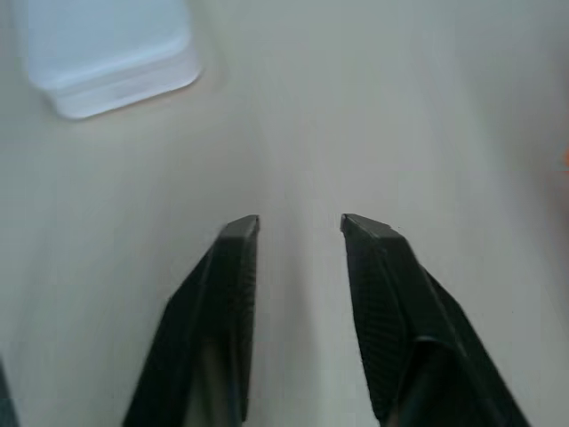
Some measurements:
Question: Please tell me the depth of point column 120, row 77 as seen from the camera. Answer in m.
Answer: Roughly 0.174 meters from the viewpoint.

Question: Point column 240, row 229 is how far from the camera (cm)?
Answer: I'd estimate 8.3 centimeters.

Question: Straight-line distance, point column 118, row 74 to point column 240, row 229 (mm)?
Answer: Approximately 134 millimeters.

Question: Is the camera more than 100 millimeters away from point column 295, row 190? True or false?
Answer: True

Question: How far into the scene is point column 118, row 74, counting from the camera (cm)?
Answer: Depth: 17.1 centimeters.

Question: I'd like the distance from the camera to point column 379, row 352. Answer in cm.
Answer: Point column 379, row 352 sits about 6.7 centimeters away.

